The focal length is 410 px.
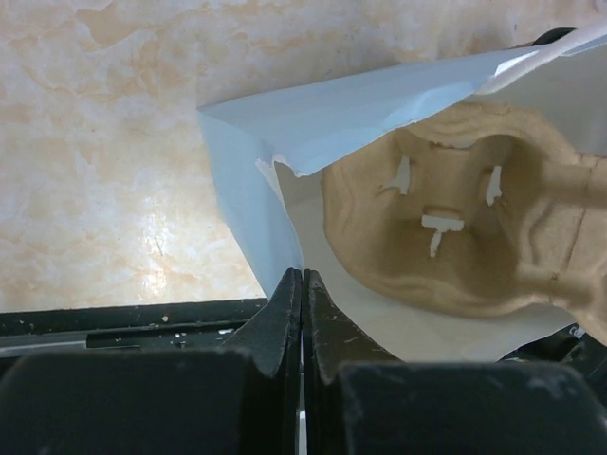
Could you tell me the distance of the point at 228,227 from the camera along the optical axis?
15.35 inches

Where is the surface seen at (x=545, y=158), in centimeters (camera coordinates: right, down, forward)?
(9.4, -2.7, 15.8)

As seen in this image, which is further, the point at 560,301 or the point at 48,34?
the point at 48,34

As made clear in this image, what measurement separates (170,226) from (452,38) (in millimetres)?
340

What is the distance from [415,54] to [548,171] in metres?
0.294

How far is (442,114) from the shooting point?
166 millimetres

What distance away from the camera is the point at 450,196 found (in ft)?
0.683

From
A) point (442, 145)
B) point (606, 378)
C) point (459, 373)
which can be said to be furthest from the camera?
point (606, 378)

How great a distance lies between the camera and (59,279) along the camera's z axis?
360 millimetres

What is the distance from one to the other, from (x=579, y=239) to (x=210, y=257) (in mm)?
313

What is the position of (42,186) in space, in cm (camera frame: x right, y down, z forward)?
(-21.5, -3.4, 33.4)

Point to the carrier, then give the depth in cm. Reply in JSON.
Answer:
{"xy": [501, 227], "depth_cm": 19.2}

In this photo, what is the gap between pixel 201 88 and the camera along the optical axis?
35.4 cm

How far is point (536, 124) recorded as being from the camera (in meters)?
0.154

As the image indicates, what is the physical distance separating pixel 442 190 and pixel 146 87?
0.850 feet

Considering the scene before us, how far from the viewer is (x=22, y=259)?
0.345m

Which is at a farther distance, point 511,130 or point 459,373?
point 511,130

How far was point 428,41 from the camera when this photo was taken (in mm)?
410
